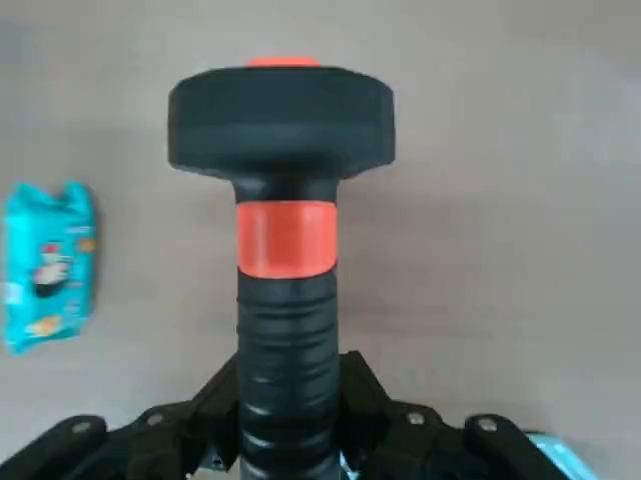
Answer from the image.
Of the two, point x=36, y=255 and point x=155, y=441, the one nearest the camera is point x=155, y=441.
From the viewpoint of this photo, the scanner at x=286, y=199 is 90 mm away.
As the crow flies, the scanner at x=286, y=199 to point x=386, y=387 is 319 mm.
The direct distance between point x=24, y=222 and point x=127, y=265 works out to 80 mm.
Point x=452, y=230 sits 331 mm from the camera.
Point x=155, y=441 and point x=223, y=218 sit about 241 mm from each other.
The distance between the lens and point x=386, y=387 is 366 mm.
